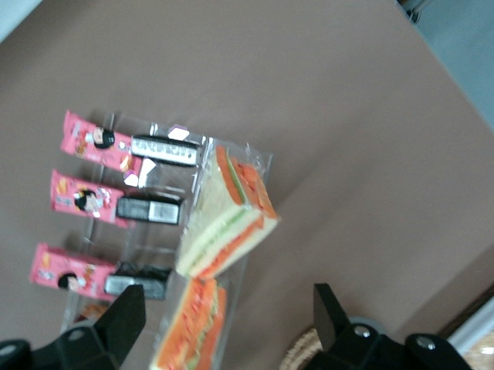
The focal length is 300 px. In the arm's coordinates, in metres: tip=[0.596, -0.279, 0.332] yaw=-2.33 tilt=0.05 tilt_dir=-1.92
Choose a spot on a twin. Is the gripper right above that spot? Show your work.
Twin: at (231, 212)
Spot straight below the gripper: (234, 233)
Gap right in the picture ≈ -0.002 m
Gap up in the picture ≈ 0.022 m
Picture right, in the arm's axes = (cos(yaw), sin(yaw)) = (cos(-2.33), sin(-2.33)) = (-0.688, -0.725)
Picture up, in the arm's axes = (-sin(yaw), cos(yaw)) = (0.725, -0.688)
Move = gap right * picture right + gap up * picture up = -0.002 * (-0.688, -0.725) + 0.022 * (0.725, -0.688) = (0.017, -0.014) m
New position = tip + move = (0.596, -0.279) + (0.017, -0.014) = (0.613, -0.293) m
Length of the move = sqrt(0.017^2 + (-0.014)^2) = 0.022 m
Lined up (within 0.02 m)? 0.022 >= 0.02, so no
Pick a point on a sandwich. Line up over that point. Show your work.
Sandwich: at (194, 324)
Spot straight below the gripper: (234, 233)
Gap right in the picture ≈ -0.043 m
Gap up in the picture ≈ -0.097 m
Picture right, in the arm's axes = (cos(yaw), sin(yaw)) = (cos(-2.33), sin(-2.33)) = (-0.688, -0.725)
Picture up, in the arm's axes = (-sin(yaw), cos(yaw)) = (0.725, -0.688)
Move = gap right * picture right + gap up * picture up = -0.043 * (-0.688, -0.725) + (-0.097) * (0.725, -0.688) = (-0.041, 0.098) m
New position = tip + move = (0.596, -0.279) + (-0.041, 0.098) = (0.555, -0.181) m
Length of the move = sqrt((-0.041)^2 + 0.098^2) = 0.106 m
Lined up to begin with (within 0.02 m)? 0.106 >= 0.02, so no
